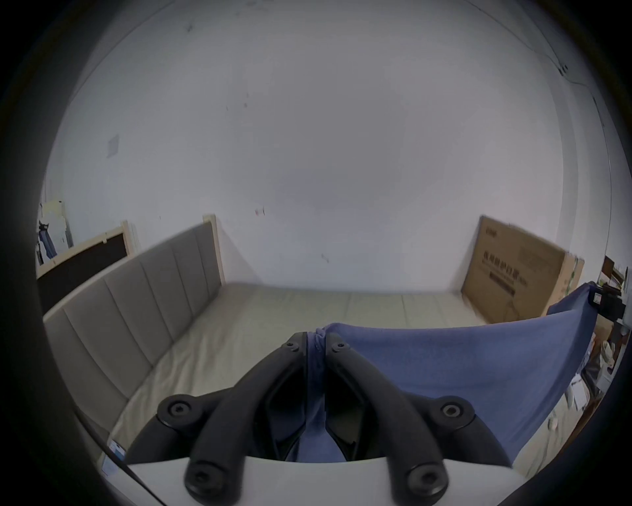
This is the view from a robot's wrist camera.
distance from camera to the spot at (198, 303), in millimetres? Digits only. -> 732
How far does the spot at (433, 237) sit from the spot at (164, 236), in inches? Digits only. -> 64.1
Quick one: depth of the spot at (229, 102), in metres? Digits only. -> 0.672
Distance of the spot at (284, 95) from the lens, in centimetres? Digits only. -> 66.4
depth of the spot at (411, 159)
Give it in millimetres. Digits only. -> 748
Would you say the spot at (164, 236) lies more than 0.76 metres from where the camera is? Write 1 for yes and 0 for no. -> 1
